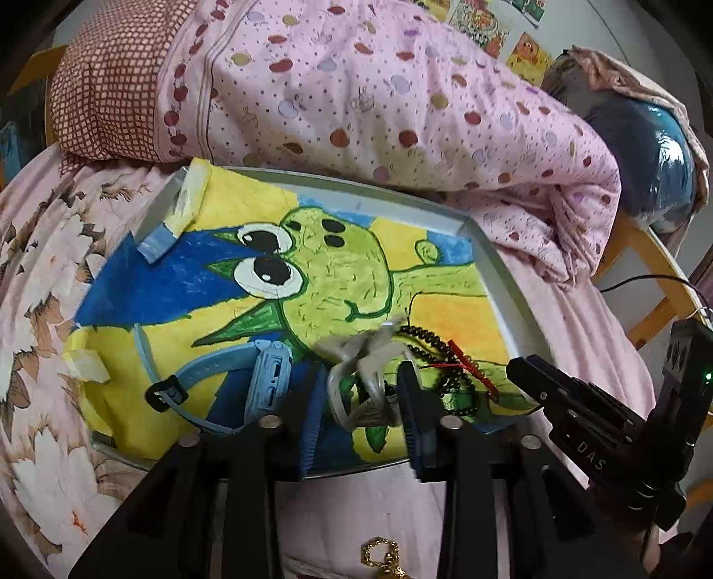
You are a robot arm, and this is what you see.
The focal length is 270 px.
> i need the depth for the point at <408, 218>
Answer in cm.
Maybe 31 cm.
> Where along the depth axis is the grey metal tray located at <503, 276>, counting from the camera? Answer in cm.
Roughly 28 cm from the viewpoint.
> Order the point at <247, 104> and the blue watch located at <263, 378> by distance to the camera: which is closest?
The blue watch located at <263, 378>.
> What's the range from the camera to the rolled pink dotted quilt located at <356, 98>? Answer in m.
Around 0.19 m.
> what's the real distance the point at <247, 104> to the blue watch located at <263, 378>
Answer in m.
They're about 0.22 m apart.
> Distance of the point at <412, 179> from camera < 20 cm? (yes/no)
No
